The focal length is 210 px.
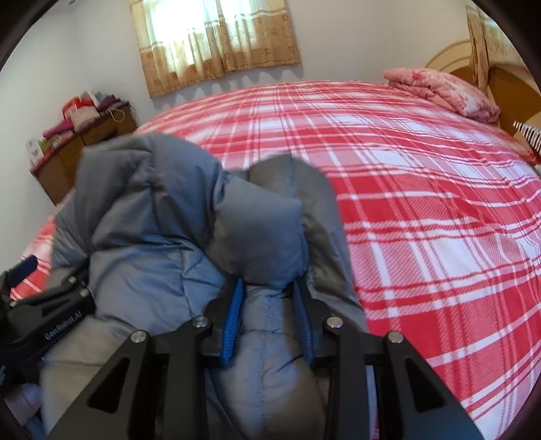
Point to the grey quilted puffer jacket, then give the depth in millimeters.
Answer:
(162, 236), 111 millimeters

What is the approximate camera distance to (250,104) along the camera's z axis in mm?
561

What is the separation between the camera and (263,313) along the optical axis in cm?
9.8

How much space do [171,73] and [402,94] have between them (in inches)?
75.23

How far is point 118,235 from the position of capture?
3.96 inches

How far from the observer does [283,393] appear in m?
0.069

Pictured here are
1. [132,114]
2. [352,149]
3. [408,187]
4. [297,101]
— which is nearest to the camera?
[408,187]

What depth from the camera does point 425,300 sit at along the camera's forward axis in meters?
0.107

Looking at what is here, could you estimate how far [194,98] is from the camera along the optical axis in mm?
1675

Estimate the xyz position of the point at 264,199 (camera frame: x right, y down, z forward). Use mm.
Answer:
(1, -17, 107)

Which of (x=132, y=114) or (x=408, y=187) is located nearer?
(x=408, y=187)

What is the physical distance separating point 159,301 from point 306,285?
75 millimetres

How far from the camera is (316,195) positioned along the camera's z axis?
0.452 ft

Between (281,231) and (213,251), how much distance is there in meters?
0.040

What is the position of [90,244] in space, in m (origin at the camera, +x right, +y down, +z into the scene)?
(-0.122, 0.009, 0.109)

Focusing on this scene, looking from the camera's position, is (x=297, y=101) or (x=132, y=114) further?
(x=132, y=114)

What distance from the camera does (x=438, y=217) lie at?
15.1 cm

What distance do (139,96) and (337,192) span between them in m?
2.394
